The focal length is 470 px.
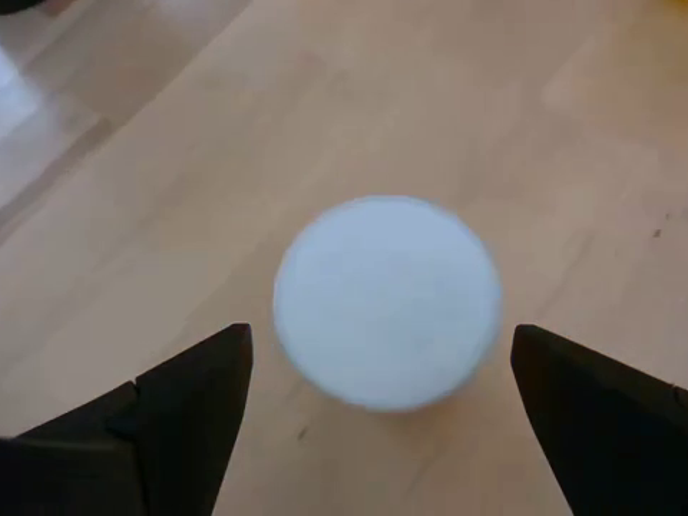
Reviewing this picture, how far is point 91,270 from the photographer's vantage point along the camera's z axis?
177mm

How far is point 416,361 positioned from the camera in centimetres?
8.9

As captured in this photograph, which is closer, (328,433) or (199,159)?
(328,433)

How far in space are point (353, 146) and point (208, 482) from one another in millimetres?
138

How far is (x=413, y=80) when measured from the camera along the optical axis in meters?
0.20

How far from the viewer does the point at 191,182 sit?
188 millimetres

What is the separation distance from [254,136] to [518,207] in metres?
0.11

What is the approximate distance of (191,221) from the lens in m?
0.18

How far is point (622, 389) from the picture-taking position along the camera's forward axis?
73 millimetres

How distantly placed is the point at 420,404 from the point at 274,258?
97mm

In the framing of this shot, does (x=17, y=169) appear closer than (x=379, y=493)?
No

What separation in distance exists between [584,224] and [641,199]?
2.2 cm

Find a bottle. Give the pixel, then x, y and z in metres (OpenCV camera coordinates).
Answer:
[387,300], at (0.009, 0.008, 0.093)

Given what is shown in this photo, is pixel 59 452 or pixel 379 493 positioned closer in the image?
pixel 59 452

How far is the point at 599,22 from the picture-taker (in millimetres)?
197

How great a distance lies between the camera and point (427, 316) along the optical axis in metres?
0.09

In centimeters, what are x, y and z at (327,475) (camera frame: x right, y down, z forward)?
(-0.5, 6.6, 14.1)

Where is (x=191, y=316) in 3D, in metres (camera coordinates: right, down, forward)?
(-0.055, 0.021, 0.165)
